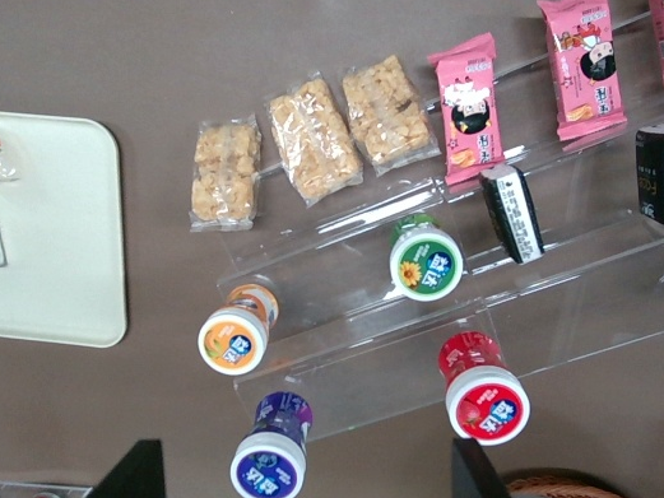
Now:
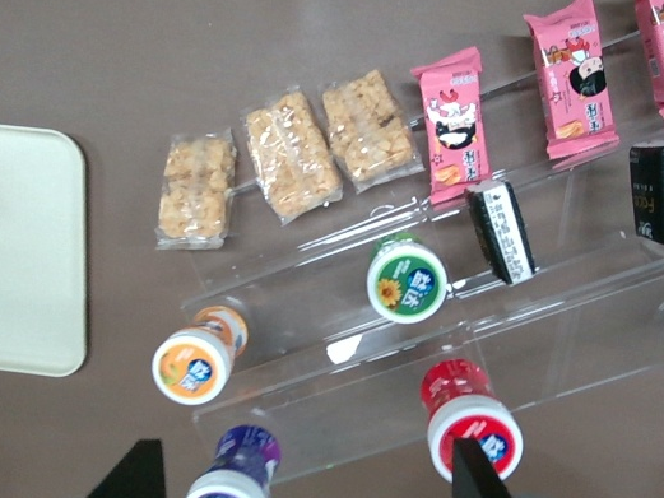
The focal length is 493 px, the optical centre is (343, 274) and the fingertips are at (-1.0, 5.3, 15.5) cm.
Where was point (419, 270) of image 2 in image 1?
[437, 254]
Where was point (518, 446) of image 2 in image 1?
[525, 409]
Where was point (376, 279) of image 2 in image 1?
[398, 262]
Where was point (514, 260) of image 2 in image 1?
[524, 241]
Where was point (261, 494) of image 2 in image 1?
[300, 452]
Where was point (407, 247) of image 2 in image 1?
[426, 234]
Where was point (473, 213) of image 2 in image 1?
[487, 196]
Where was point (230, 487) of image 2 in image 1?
[273, 446]
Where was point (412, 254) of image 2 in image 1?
[431, 239]
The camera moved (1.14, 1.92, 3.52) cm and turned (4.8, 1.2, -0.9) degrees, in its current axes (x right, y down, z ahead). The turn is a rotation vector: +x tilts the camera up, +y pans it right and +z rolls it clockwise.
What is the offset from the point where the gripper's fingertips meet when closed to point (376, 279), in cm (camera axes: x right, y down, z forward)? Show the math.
Match in image 1: (398, 262)
Lens distortion: small
With the camera's turn undone = (398, 262) rotated by (-4.8, -1.2, 0.9) degrees = (387, 304)
Shift in y = 304 - 279 = 25 px
Pixels from centre = 304 - 274 = 30 px
Depth = (focal length * move down - pixels from centre * move ahead) / shift = (493 * 1.92 - 30 * 3.52) / 25 = (946.56 - 105.6) / 25 = 840.96 / 25 = 33.6 cm
Right of the camera = (x - centre x) * depth / focal length = (376 - 343) * 33.6 / 493 = 2.2 cm
Down from the camera = (y - centre y) * depth / focal length = (279 - 274) * 33.6 / 493 = 0.3 cm
Offset = (right, down, depth) - fingertips = (2.2, 0.3, 33.6) - (-1.0, 5.3, 15.5) = (3.2, -5.0, 18.1) cm
Would the fingertips close on that exact spot? no
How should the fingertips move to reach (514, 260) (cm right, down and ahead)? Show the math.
Match in image 1: (524, 241)
Lens distortion: small
With the camera's turn undone = (524, 241) rotated by (-4.8, -1.2, 0.9) degrees = (512, 285)
Shift in y = 285 - 260 = 25 px
Pixels from centre = 285 - 274 = 11 px
Depth = (focal length * move down - pixels from centre * move ahead) / shift = (493 * 1.92 - 11 * 3.52) / 25 = (946.56 - 38.72) / 25 = 907.84 / 25 = 36.3 cm
Right of the camera = (x - centre x) * depth / focal length = (514 - 343) * 36.3 / 493 = 12.6 cm
Down from the camera = (y - centre y) * depth / focal length = (260 - 274) * 36.3 / 493 = -1.0 cm
Offset = (right, down, depth) - fingertips = (12.6, -1.0, 36.3) - (-1.0, 5.3, 15.5) = (13.6, -6.3, 20.8) cm
Would the fingertips close on that exact spot? no
